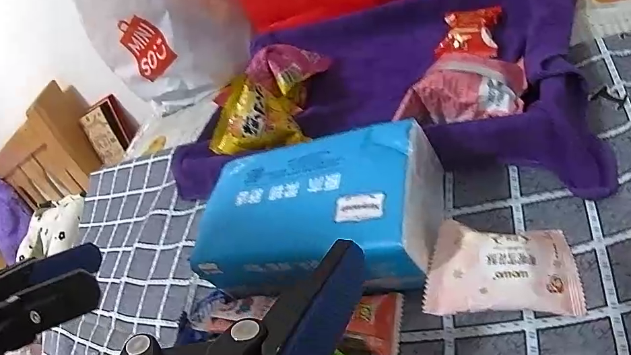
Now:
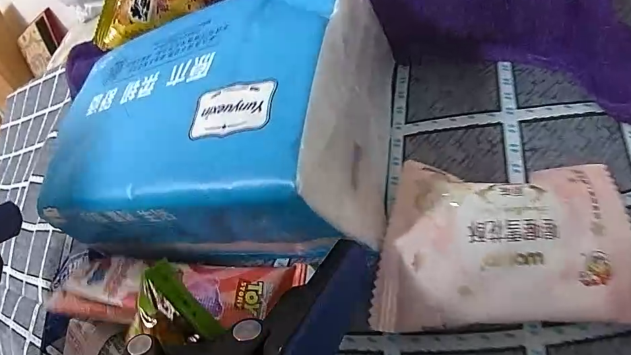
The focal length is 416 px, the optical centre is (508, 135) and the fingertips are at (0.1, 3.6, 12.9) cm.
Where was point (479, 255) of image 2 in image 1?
[492, 271]
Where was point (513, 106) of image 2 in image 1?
[518, 194]
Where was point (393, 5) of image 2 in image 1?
[442, 139]
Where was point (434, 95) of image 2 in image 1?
[470, 191]
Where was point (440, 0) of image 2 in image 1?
[470, 134]
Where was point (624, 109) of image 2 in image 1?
[585, 192]
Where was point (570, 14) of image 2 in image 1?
[549, 137]
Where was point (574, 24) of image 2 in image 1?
[552, 143]
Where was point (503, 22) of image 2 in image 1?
[509, 144]
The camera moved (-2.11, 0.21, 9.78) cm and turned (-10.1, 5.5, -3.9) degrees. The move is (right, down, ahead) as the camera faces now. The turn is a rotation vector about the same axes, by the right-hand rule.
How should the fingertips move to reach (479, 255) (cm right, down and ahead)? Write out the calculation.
In image 1: (492, 271)
Lens distortion: too large to triangulate
Depth ≈ 10.9 cm
Right of the camera ≈ -0.8 cm
Down from the camera ≈ 3.3 cm
Offset = (right, down, depth) − fingertips = (-0.8, 3.3, 10.9) − (0.1, 3.6, 12.9) = (-0.9, -0.3, -2.0) cm
Would the fingertips close on that exact spot? yes
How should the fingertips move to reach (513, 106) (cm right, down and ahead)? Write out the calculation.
In image 1: (518, 194)
Lens distortion: small
Without the rotation = (518, 194) rotated by (10.1, -5.5, 3.9) degrees = (477, 120)
Parallax in x = 477 − 513 = -36 px
Pixels from centre = 477 − 508 = -31 px
Depth = (focal length × move right − pixels from centre × move ahead) / parallax = (416 × (-2.11) − (-31) × 9.78) / (-36) = (-877.76 − (-303.18)) / (-36) = -574.58 / (-36) = 16.0 cm
Right of the camera = (x − centre x) × depth / focal length = (513 − 508) × 16.0 / 416 = 0.2 cm
Down from the camera = (y − centre y) × depth / focal length = (106 − 135) × 16.0 / 416 = -1.1 cm
Offset = (right, down, depth) − fingertips = (0.2, -1.1, 16.0) − (0.1, 3.6, 12.9) = (0.1, -4.7, 3.1) cm
Would the fingertips close on that exact spot? no
